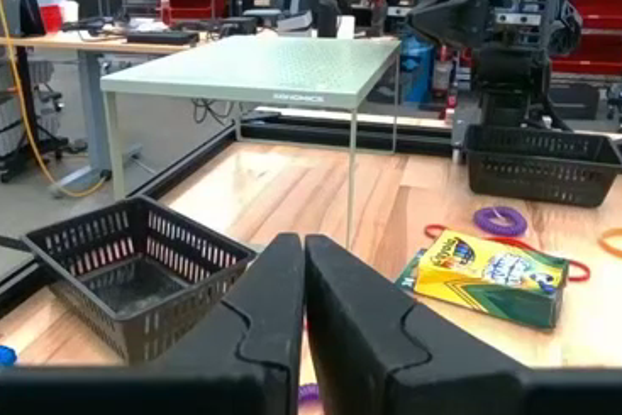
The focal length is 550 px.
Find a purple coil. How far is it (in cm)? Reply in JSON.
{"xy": [490, 215], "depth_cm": 54.7}
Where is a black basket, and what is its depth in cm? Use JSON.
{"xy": [539, 165], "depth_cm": 57.8}
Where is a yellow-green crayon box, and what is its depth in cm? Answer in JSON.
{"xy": [505, 280], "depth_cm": 40.1}
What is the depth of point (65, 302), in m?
0.41
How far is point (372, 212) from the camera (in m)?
0.57
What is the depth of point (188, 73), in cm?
50.3
